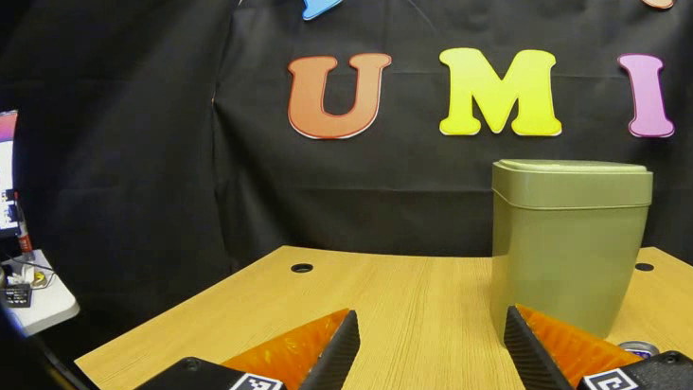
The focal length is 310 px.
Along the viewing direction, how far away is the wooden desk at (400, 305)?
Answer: 48.6 cm
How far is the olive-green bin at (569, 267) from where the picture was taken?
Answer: 25.4 cm
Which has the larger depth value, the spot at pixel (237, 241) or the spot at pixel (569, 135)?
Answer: the spot at pixel (237, 241)
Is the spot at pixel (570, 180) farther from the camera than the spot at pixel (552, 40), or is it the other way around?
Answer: the spot at pixel (552, 40)
